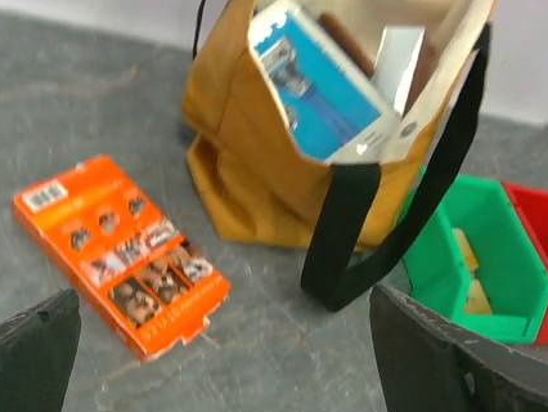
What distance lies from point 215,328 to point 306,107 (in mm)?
215

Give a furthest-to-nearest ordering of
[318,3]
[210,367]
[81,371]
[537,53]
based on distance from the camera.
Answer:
[537,53]
[318,3]
[210,367]
[81,371]

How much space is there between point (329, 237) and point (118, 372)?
192mm

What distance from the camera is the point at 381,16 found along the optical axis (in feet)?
1.771

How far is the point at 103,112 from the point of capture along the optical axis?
535 mm

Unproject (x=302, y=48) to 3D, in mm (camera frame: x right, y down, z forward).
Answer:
(26, -144, 476)

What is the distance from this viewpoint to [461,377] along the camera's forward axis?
9.3 centimetres

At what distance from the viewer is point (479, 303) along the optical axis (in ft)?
1.916

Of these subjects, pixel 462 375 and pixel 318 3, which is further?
pixel 318 3

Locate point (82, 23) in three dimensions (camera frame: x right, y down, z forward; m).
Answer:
(-0.235, -0.223, 0.611)

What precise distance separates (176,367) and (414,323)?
1.048 feet

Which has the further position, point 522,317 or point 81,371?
point 522,317

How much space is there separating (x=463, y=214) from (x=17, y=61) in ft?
1.774

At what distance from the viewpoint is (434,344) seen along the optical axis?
0.105m

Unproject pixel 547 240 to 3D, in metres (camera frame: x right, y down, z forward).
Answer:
(0.349, 0.045, 0.674)

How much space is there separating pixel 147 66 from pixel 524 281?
1.616 ft

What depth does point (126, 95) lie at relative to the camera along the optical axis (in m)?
0.565

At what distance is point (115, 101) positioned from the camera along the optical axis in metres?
0.553

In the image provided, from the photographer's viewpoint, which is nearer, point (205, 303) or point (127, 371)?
point (127, 371)

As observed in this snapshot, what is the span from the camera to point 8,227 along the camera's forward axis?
1.345 feet

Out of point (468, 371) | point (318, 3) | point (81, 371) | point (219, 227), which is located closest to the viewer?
point (468, 371)

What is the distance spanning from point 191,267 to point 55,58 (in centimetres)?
30.5

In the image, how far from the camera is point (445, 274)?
1.677 ft
